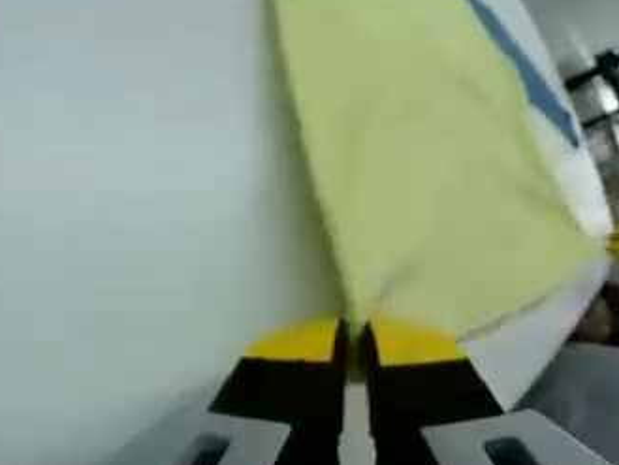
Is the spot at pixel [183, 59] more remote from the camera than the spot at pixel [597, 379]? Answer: no
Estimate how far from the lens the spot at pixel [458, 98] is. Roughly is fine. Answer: 265 mm
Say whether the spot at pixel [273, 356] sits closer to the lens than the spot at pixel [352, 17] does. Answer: yes
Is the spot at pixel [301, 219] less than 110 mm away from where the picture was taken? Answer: no
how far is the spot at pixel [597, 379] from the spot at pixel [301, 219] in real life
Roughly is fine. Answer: 292 mm
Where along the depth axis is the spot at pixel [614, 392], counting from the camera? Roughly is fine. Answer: 232 mm
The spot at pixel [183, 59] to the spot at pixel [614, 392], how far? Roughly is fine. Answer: 363 mm
